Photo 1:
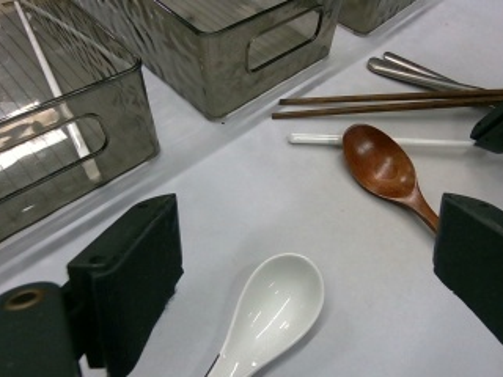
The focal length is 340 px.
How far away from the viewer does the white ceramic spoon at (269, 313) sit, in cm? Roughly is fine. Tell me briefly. 18cm from the camera.
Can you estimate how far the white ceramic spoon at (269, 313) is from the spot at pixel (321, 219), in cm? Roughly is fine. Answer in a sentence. My estimate is 8cm.
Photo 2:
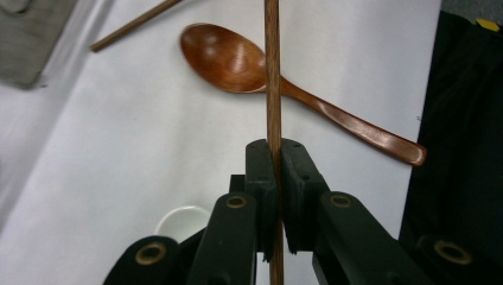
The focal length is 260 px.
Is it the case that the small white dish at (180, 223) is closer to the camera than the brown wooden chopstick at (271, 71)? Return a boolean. false
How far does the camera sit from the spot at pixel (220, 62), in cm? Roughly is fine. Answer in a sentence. It's about 17cm away.
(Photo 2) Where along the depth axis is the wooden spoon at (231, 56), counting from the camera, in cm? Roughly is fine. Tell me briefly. Looks like 17cm.
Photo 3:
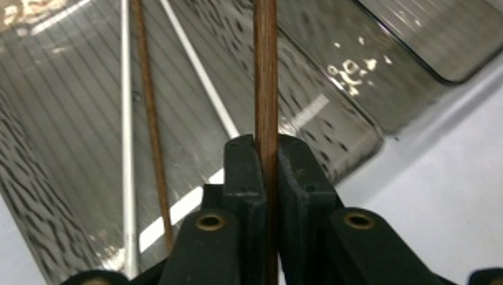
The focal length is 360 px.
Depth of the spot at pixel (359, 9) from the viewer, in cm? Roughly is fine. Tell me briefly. 19cm, roughly.
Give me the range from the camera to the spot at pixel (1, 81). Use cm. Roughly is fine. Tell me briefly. Depth: 25cm.
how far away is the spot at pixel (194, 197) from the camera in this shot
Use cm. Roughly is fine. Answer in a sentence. Its depth is about 23cm.
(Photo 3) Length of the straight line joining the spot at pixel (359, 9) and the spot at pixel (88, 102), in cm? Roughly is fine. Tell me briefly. Straight line: 18cm.
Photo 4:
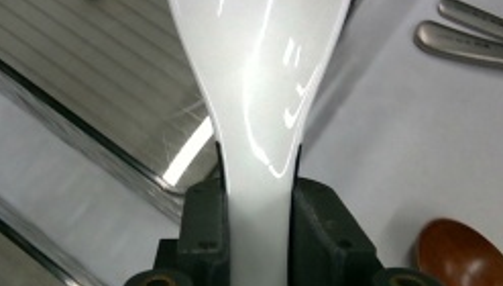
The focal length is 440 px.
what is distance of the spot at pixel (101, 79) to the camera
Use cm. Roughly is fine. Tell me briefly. Roughly 24cm from the viewpoint.
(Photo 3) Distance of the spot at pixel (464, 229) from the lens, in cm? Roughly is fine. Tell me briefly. 23cm.
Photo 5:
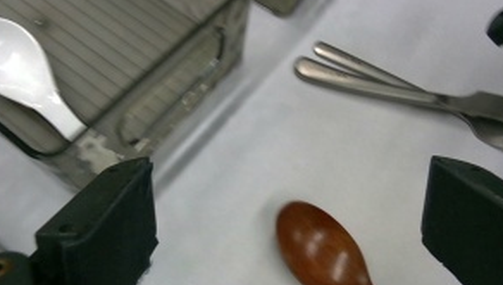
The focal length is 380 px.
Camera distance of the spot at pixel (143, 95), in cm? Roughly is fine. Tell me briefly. Somewhere near 18cm.
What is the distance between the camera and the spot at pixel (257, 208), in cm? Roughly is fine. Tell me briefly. 23cm, roughly.
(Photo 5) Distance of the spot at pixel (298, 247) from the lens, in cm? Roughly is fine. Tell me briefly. 21cm or so.
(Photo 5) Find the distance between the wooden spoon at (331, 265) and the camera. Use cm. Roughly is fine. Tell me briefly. Somewhere near 20cm.
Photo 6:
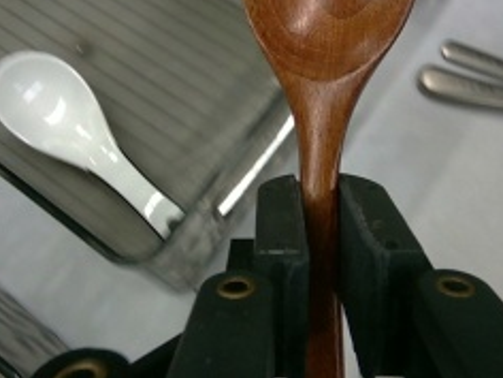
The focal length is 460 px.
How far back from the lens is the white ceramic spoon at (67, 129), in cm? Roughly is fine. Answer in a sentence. I'd say 23cm.
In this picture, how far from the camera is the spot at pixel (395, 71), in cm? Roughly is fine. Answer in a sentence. The camera is 25cm from the spot at pixel (395, 71).
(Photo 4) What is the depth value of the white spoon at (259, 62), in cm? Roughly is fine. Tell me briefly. Somewhere near 10cm.
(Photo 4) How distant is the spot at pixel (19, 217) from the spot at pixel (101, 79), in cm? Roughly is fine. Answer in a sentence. It comes to 8cm.
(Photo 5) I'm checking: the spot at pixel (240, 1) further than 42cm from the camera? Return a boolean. false
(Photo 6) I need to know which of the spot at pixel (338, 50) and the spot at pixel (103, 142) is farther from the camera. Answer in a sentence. The farther one is the spot at pixel (103, 142).
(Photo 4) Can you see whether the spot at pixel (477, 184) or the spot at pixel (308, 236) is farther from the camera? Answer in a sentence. That would be the spot at pixel (477, 184).
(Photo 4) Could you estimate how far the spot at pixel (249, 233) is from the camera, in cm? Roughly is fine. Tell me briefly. Close to 9cm.
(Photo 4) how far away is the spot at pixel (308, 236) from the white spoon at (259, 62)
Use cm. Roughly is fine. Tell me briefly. About 4cm, straight-line.
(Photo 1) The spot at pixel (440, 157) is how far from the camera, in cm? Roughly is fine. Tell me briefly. 26cm, roughly.
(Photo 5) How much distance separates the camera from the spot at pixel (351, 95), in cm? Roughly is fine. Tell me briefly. About 28cm.
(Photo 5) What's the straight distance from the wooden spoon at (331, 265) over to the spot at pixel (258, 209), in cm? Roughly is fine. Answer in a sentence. They're about 5cm apart.
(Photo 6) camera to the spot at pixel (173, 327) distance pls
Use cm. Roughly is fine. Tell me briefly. Maybe 21cm.
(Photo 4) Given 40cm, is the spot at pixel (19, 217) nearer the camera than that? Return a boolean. true
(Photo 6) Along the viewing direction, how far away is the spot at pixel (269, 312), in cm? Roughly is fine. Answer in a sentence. It's 7cm away.
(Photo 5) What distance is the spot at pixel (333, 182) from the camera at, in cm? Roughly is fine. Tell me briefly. About 24cm.
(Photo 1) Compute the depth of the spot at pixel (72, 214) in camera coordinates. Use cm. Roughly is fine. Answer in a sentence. I'd estimate 23cm.
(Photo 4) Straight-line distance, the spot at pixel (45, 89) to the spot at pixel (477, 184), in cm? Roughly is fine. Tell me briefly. roughly 23cm
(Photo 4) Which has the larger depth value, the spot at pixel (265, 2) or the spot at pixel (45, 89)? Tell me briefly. The spot at pixel (45, 89), I'd say.
